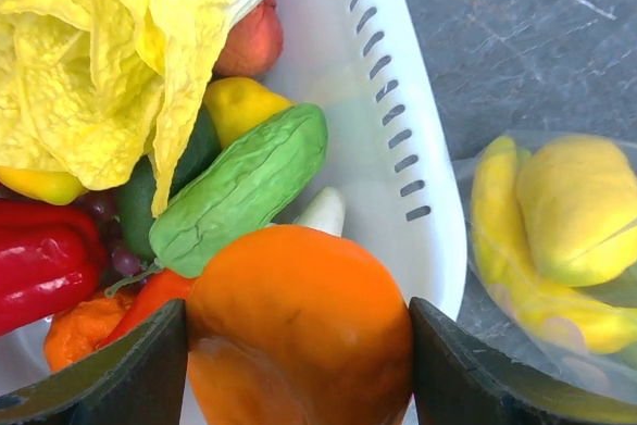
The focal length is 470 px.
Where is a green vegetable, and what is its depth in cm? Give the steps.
Pixel: (259, 175)
Opposite edges: (162, 264), (323, 115)
Span in the image = sqrt((323 - 162)^2 + (264 - 115)^2) = 219 px
Real span: about 11.7 cm
Depth = focal length * real span / span in the image = 470 * 11.7 / 219 = 25.1 cm
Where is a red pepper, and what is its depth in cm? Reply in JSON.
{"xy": [5, 260], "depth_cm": 23.6}
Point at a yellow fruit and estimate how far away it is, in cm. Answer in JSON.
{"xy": [578, 188], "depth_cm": 24.1}
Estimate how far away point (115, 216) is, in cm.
28.1
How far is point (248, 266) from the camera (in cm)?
13.1
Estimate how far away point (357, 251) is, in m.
0.136
